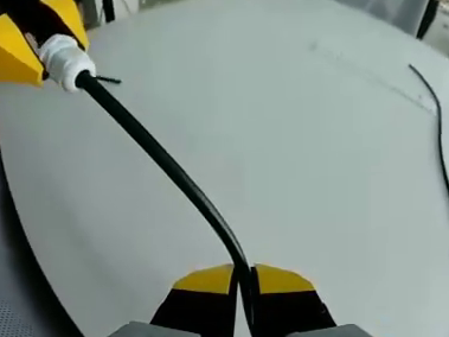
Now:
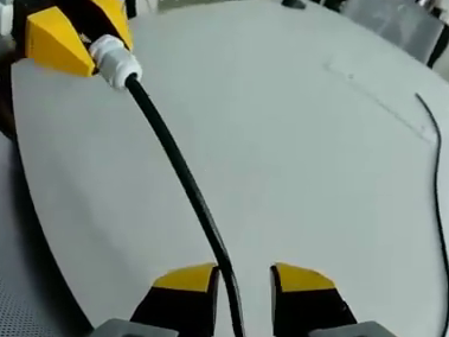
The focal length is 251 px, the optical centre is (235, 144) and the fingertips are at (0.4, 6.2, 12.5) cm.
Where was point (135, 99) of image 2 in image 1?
[94, 98]
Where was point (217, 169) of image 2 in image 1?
[205, 165]
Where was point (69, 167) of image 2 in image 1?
[52, 181]
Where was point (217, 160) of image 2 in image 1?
[204, 157]
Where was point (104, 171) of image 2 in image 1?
[88, 181]
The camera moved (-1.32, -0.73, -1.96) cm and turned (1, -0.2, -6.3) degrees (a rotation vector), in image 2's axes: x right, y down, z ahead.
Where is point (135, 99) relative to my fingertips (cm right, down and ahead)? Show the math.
Same point in image 1: (94, 98)
Lens distortion: too large to triangulate
Depth by eye: about 10.8 cm
Right of the camera: about -4.6 cm
Down from the camera: about -2.1 cm
From the fingertips = (right, down, depth) - fingertips = (-4.6, -2.1, 10.8) - (0.4, 6.2, 12.5) = (-5.0, -8.3, -1.7) cm
Between the fingers? no
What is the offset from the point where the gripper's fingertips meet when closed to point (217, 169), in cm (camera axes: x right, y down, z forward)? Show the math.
Same point in image 1: (205, 165)
Lens distortion: small
Corrected for the turn = (205, 165) rotated by (-1, 0.2, 6.3) degrees = (203, 166)
Shift in x = 203 - 217 = -14 px
Pixels from centre = 203 - 235 = -32 px
Depth = (focal length * move right - pixels from centre * move ahead) / shift = (251 * (-1.32) - (-32) * (-1.96)) / (-14) = (-331.32 - 62.72) / (-14) = -394.04 / (-14) = 28.1 cm
Right of the camera = (x - centre x) * depth / focal length = (217 - 235) * 28.1 / 251 = -2.0 cm
Down from the camera = (y - centre y) * depth / focal length = (169 - 144) * 28.1 / 251 = 2.8 cm
From the fingertips = (right, down, depth) - fingertips = (-2.0, 2.8, 28.1) - (0.4, 6.2, 12.5) = (-2.4, -3.4, 15.6) cm
Between the fingers? no
